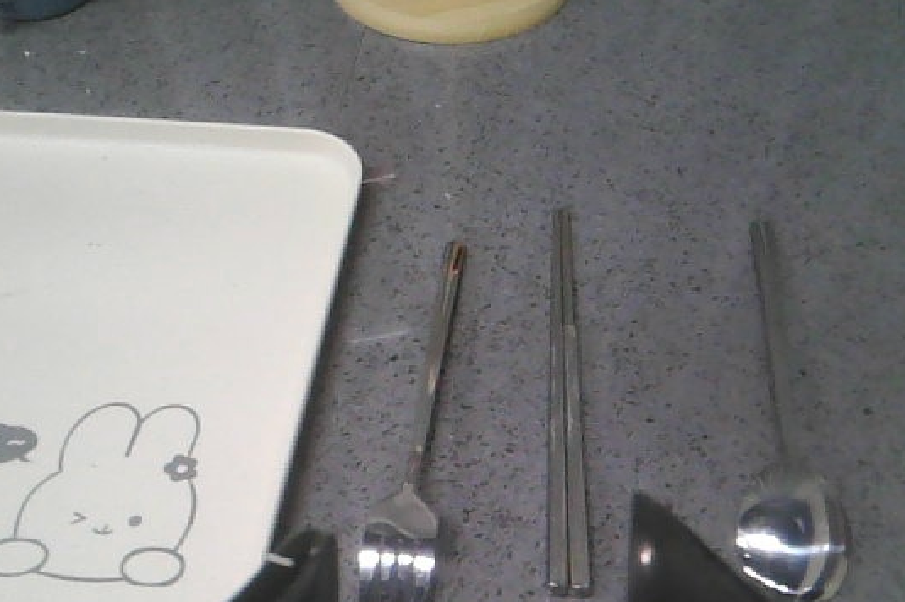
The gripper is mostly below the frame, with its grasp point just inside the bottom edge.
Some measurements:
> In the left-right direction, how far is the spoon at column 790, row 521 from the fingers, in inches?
right by 4.1
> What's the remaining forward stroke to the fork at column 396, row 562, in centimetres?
13.0
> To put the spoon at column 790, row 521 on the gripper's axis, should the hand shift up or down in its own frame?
down
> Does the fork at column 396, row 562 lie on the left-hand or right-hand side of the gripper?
left
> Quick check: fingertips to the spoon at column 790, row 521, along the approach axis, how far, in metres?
0.151
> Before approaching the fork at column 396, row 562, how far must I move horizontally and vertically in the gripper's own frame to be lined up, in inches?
left by 1.1 and down by 3.3
